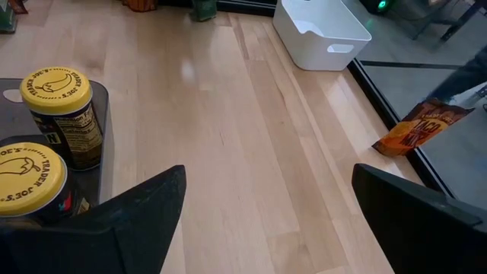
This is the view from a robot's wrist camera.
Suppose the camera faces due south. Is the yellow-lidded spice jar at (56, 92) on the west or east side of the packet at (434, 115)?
east
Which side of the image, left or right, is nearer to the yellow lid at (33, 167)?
left
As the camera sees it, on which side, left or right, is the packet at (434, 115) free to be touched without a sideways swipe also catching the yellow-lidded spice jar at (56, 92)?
right
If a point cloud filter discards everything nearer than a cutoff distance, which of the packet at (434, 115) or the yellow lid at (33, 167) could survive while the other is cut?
the packet
